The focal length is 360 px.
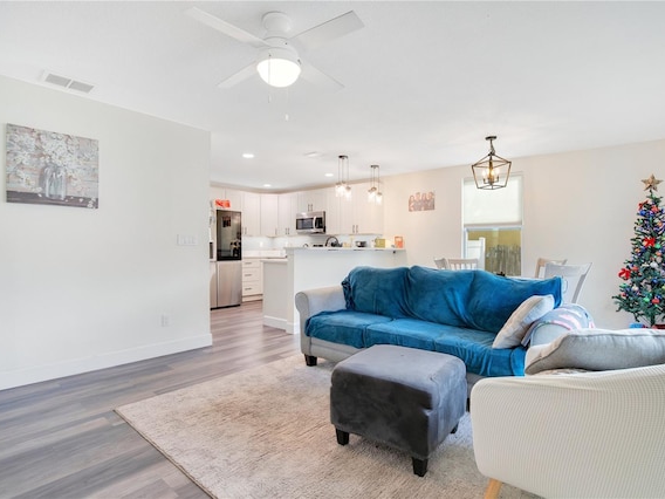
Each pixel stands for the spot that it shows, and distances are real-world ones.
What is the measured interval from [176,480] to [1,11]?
2.76 metres

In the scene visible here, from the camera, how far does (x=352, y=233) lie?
7.31m

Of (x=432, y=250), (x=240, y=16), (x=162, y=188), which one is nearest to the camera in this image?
(x=240, y=16)

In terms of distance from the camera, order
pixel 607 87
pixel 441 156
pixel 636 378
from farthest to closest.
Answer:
1. pixel 441 156
2. pixel 607 87
3. pixel 636 378

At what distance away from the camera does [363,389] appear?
6.43 ft

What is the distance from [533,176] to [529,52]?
3.20m

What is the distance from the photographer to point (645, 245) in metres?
3.93

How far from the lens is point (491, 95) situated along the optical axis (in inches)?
123

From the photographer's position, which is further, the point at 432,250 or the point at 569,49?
the point at 432,250

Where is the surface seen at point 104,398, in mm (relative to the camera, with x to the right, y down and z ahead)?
(-1721, 1130, 2770)

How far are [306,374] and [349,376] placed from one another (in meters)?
1.33

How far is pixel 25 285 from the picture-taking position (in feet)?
10.0

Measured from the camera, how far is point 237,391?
2.86 m

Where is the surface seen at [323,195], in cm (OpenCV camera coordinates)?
(-18, -117, 772)

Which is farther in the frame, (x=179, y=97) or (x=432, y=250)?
(x=432, y=250)

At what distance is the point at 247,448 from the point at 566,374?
170 centimetres

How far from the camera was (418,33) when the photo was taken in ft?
7.36

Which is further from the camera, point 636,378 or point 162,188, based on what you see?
point 162,188

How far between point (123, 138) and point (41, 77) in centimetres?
76

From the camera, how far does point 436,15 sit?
6.77 feet

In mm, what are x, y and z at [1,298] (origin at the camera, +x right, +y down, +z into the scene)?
(-2636, 388, 2945)

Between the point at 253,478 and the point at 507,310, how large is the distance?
7.01 feet

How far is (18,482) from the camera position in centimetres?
181
